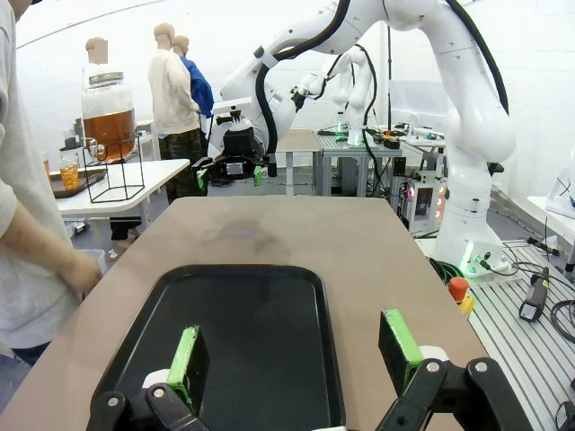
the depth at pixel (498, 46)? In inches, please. It's 95.6 inches away.
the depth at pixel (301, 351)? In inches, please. It's 14.8 inches away.
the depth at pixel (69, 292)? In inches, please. It's 19.4 inches away.
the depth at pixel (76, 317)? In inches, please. It's 16.0 inches away.
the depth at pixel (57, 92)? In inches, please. It's 117.4 inches away.
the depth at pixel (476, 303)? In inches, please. It's 24.5 inches away.
